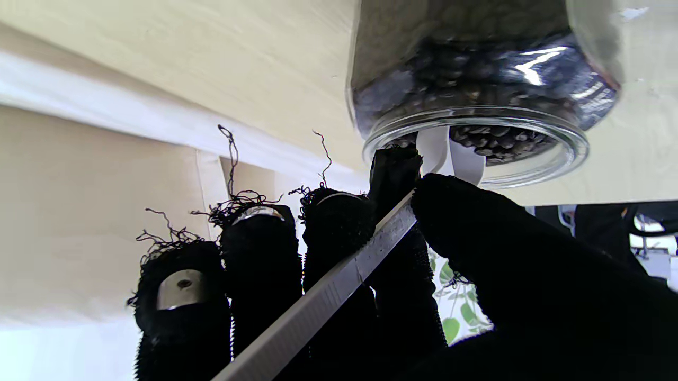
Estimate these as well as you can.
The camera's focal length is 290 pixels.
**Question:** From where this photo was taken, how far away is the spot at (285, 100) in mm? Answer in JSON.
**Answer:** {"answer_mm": 375}

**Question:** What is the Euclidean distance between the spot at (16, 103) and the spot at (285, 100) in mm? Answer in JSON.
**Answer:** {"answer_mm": 273}

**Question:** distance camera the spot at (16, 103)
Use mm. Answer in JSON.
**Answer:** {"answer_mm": 283}

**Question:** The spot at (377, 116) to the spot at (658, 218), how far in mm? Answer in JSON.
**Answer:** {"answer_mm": 2348}

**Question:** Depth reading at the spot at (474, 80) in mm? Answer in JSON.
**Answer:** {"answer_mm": 104}

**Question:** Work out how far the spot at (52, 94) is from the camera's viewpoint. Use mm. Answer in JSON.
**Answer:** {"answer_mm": 303}

